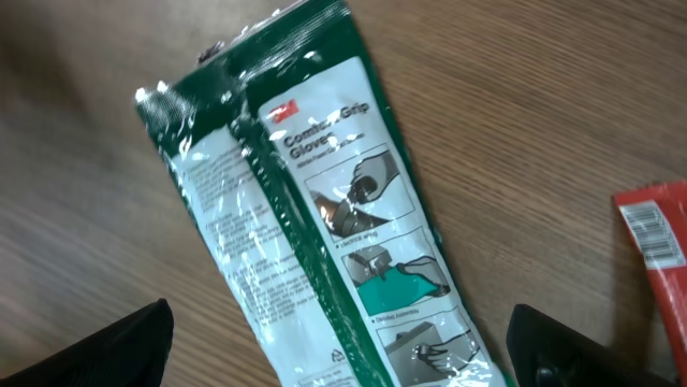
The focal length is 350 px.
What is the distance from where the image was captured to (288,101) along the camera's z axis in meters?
0.19

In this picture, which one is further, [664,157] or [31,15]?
[31,15]

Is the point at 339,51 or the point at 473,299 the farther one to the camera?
the point at 473,299

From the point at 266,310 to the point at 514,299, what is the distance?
0.14 meters

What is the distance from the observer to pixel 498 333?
0.668 feet

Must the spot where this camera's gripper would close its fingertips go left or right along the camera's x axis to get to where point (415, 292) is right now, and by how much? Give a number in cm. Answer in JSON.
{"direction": "right", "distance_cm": 4.1}

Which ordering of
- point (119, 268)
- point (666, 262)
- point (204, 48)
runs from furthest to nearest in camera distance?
point (119, 268) → point (204, 48) → point (666, 262)

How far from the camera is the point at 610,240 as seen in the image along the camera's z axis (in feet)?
0.60

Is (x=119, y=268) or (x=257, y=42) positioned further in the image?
(x=119, y=268)

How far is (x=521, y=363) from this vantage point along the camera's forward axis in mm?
88

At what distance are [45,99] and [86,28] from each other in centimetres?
5.6

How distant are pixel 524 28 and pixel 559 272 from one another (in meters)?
0.13

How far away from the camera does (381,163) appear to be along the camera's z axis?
0.18m

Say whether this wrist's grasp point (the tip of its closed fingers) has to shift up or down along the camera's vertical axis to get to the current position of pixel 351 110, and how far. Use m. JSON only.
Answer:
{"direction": "up", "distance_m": 0.077}

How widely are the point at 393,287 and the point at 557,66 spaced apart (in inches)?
5.55

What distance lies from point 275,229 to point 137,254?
10.8 centimetres

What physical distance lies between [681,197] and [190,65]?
269 mm

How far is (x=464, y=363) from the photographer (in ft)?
0.62

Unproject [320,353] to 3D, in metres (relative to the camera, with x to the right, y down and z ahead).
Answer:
(-0.012, 0.096, 0.209)

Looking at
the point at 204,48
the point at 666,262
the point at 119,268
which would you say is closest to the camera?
the point at 666,262

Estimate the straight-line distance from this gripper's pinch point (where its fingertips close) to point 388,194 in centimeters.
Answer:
9.6

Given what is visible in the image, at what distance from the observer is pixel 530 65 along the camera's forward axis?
0.17m

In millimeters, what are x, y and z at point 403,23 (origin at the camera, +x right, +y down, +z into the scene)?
(33, -88, 181)

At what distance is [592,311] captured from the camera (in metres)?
0.19

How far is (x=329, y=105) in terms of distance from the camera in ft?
0.59

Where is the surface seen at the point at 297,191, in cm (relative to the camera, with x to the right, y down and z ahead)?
(-2.3, 0.0, 19.2)

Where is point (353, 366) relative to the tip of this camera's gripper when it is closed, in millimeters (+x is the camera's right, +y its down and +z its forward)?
(8, 68, 111)
